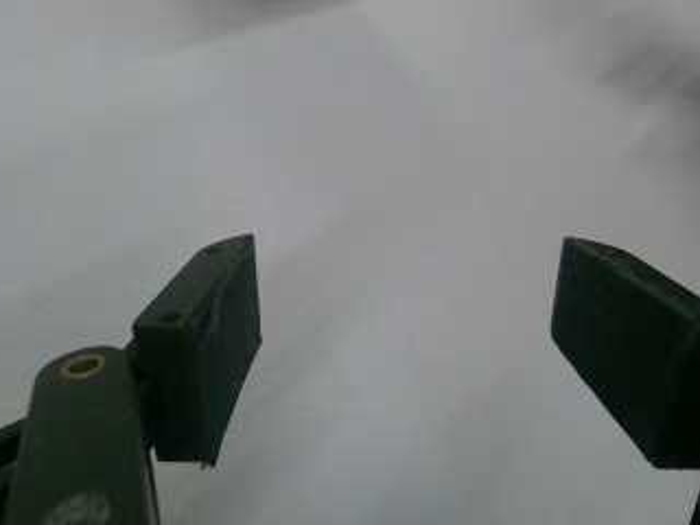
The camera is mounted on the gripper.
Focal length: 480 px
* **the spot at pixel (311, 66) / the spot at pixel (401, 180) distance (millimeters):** 71
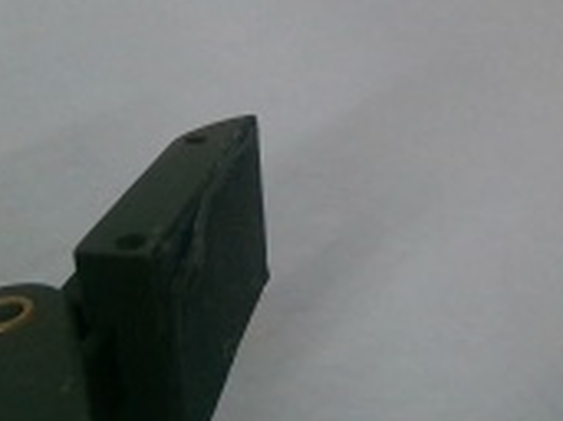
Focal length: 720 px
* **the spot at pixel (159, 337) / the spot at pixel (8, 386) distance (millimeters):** 14
